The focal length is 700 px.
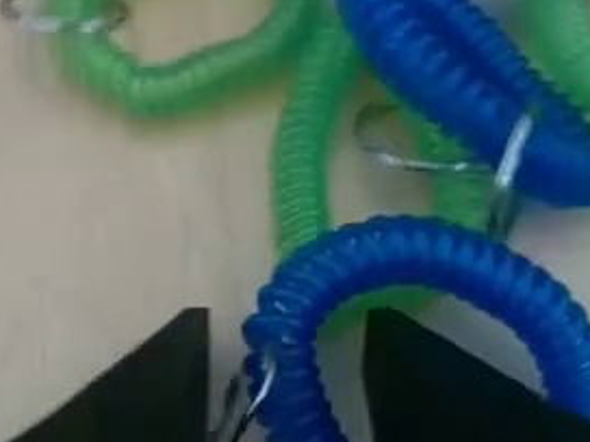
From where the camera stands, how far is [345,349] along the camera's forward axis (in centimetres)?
11.3

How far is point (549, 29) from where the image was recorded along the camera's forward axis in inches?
5.14

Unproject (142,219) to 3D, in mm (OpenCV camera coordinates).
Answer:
(-27, 0, 121)

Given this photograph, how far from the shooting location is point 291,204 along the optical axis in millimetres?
118

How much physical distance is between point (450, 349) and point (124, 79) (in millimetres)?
74

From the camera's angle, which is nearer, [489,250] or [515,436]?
[515,436]

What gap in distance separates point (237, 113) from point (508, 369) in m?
0.06

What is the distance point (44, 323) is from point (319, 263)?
0.05m

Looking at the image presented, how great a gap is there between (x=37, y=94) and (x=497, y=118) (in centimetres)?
8.3

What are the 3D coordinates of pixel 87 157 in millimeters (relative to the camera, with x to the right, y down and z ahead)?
(-38, -12, 125)

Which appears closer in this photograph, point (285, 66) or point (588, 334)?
point (588, 334)

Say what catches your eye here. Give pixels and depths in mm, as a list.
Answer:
- blue spring keychain [504,276]: 102 mm

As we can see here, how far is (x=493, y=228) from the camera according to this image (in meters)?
0.12

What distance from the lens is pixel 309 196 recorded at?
0.387 ft

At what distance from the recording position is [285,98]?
0.13 metres

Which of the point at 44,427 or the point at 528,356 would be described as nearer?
the point at 44,427

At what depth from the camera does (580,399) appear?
101 millimetres

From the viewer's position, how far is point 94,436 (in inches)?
2.49
